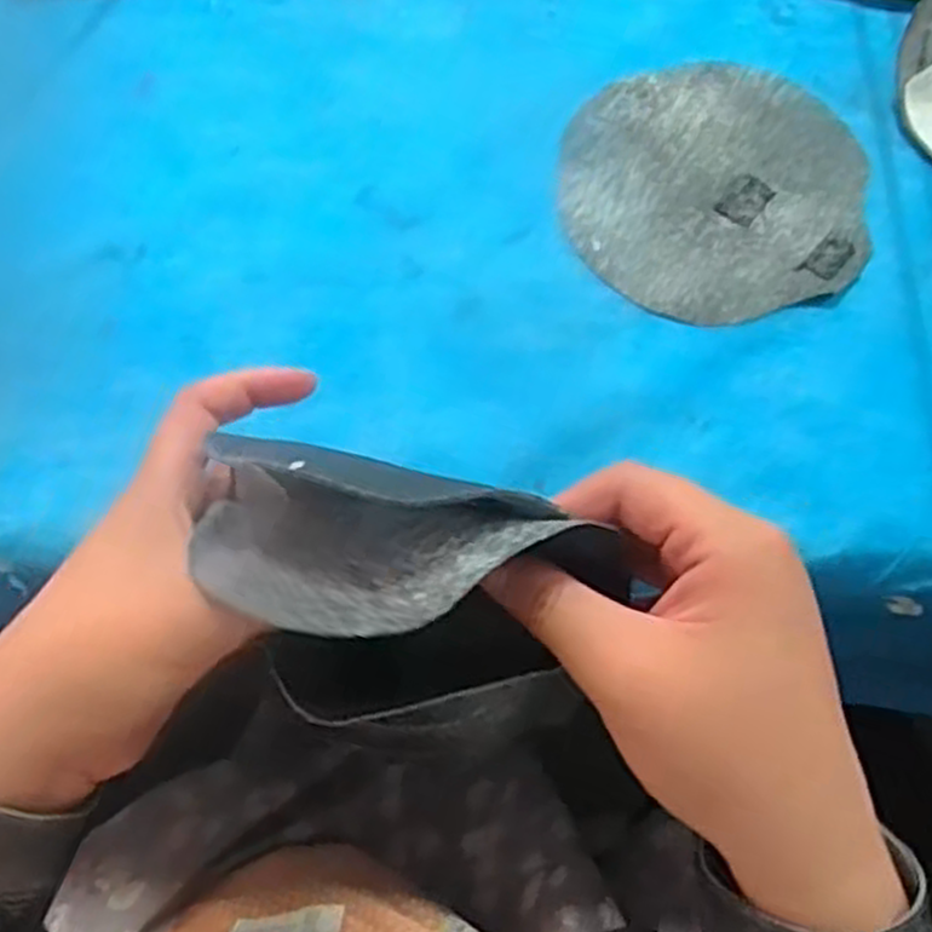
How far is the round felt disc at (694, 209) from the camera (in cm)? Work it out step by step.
Edges: (557, 187), (867, 187)
Physical span ≈ 14.7 cm
Span in pixels = 867 − 557 = 310 px
Focal length ≈ 930 px
Distance from the camera = focal length × physical span ÷ span in pixels = 930 × 14.7 ÷ 310 = 44.1 cm
